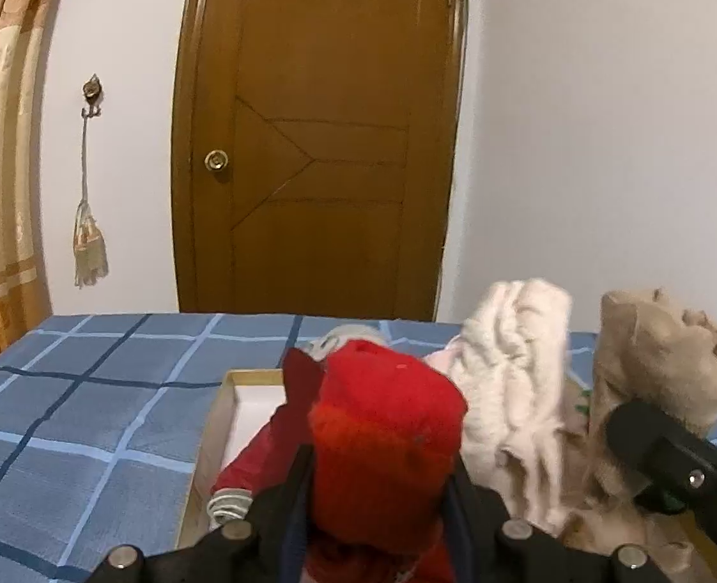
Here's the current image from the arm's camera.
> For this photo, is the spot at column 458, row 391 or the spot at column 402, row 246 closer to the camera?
The spot at column 458, row 391
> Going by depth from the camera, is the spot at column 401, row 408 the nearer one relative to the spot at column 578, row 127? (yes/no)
Yes
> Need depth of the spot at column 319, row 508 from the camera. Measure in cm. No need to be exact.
~9 centimeters
